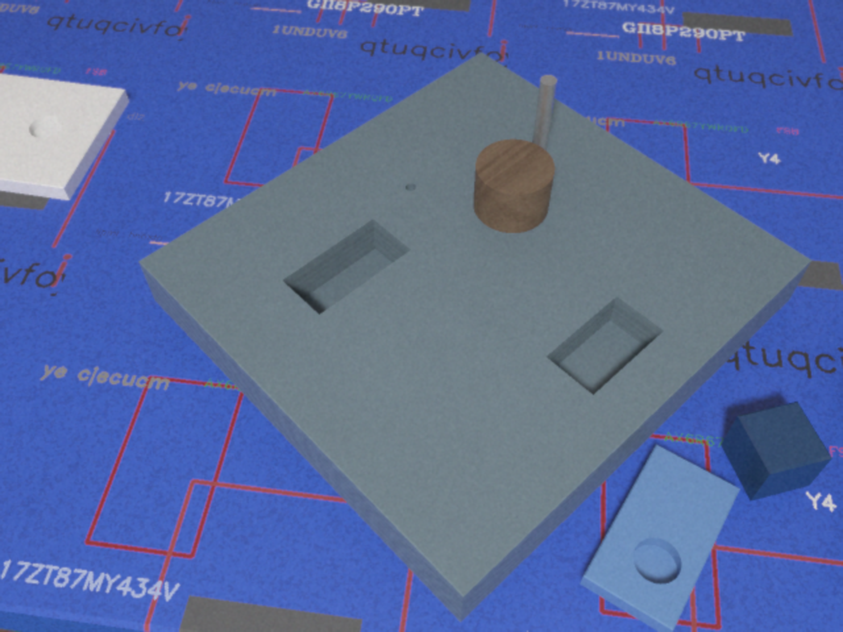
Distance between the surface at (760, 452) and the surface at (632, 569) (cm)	6.2
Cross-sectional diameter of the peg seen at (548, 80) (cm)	0.7
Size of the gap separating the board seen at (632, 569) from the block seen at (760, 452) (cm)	0.5
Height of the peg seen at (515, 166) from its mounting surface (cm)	2.3
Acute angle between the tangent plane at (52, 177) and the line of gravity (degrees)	90
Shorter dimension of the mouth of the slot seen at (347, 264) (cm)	2.4
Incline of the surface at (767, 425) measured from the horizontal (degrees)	0
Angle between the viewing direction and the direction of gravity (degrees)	36
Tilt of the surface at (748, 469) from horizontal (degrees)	90
